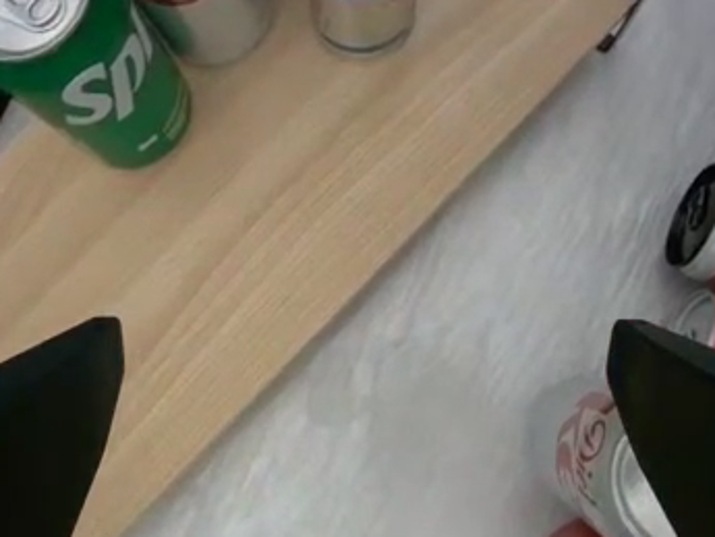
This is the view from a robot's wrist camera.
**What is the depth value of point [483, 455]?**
36.1 centimetres.

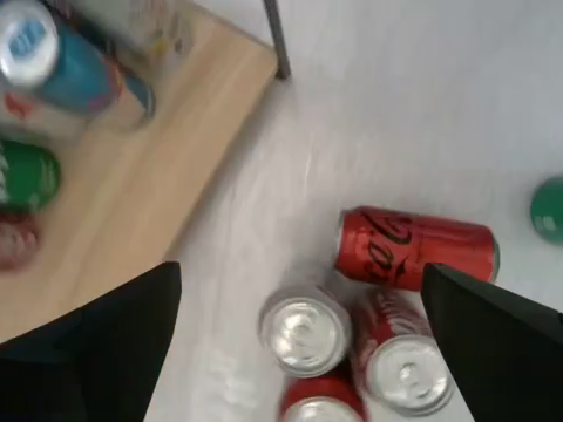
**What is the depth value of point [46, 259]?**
35.3 centimetres.

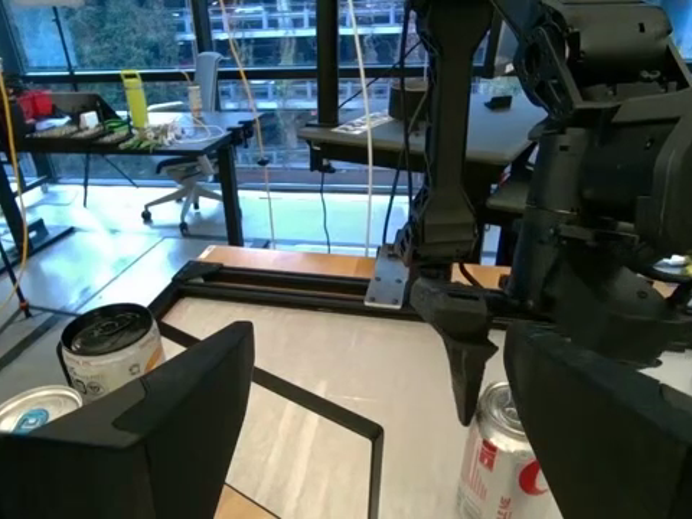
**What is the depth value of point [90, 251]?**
265.0 centimetres.

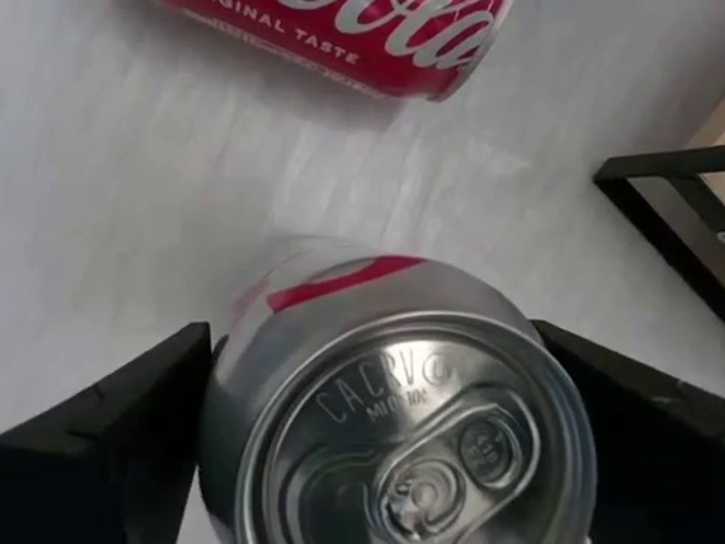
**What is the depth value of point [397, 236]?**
19.7 centimetres.

